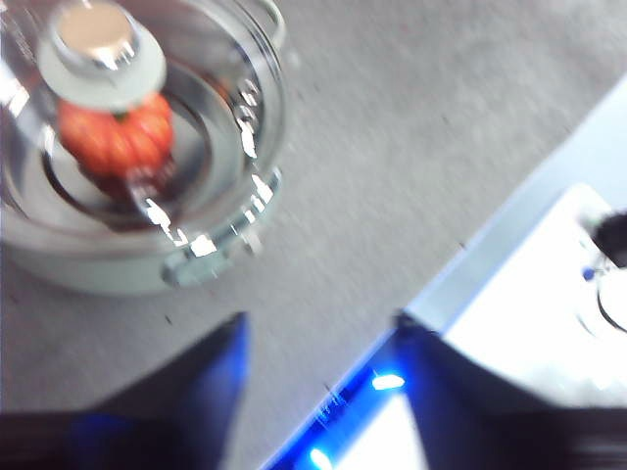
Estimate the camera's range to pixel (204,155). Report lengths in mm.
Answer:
439 millimeters.
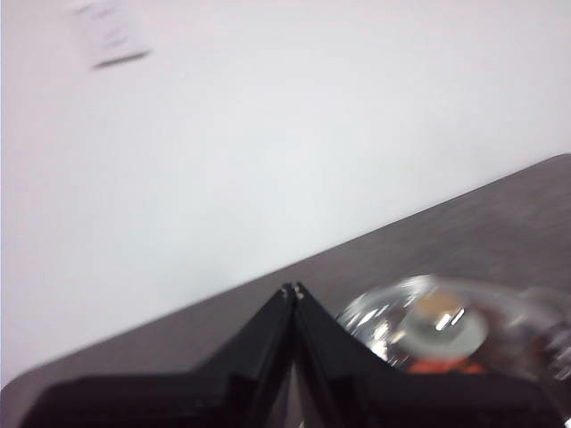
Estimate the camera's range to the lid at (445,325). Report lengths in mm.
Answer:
341 millimeters.
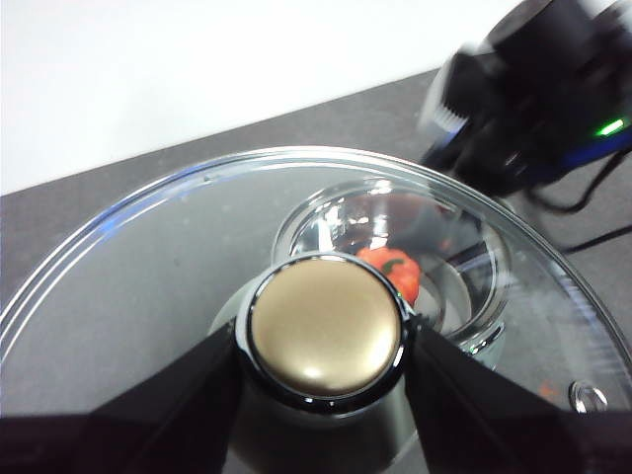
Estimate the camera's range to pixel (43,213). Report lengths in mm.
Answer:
740 millimeters.
